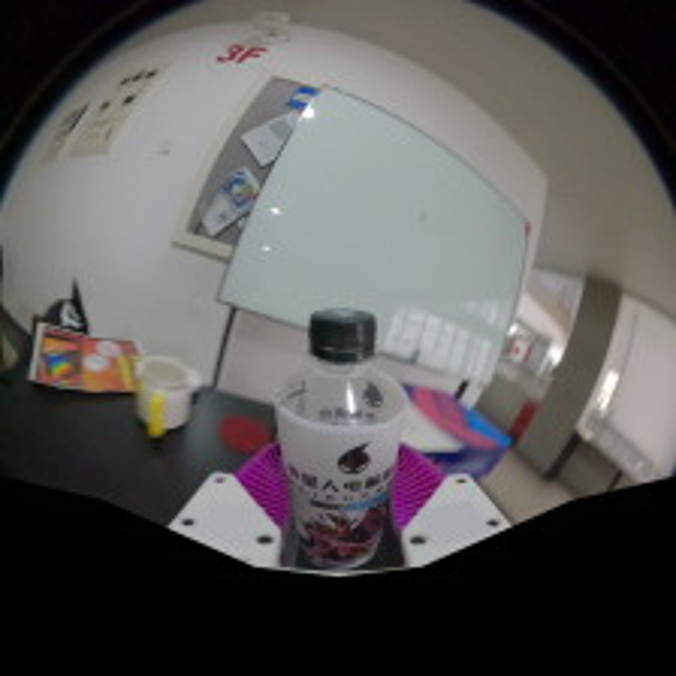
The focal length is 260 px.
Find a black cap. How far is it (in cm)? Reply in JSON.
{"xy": [339, 336], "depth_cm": 9.7}
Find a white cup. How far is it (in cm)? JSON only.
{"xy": [167, 384], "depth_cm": 29.7}
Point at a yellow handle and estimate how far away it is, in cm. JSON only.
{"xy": [155, 427], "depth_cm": 27.1}
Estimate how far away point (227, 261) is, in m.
1.068
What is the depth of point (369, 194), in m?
0.773
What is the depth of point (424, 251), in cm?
86.9
